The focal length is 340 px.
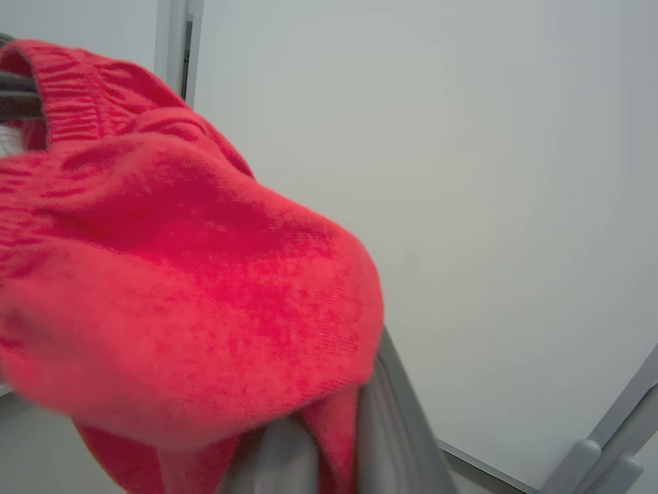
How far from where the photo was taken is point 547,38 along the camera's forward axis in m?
0.465

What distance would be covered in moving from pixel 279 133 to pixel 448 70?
32.8 cm

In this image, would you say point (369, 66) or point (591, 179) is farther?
point (369, 66)

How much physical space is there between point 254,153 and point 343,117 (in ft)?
0.692

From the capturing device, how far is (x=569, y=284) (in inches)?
21.11

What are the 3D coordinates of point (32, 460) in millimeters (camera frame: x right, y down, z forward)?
(-506, 364, 543)

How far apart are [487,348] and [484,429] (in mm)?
176

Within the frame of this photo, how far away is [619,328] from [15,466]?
1008mm

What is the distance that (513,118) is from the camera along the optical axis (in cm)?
51.0

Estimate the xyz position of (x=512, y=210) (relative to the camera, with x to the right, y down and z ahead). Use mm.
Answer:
(295, -59, 544)

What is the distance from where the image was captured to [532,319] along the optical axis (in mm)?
571

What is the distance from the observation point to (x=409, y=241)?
625 millimetres

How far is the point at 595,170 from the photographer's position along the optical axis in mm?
486

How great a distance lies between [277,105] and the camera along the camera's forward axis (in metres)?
0.659

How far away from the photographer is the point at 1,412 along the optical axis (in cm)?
60.0

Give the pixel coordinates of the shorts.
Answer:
(161, 275)

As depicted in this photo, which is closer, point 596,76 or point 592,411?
point 596,76

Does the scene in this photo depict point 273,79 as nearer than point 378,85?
No
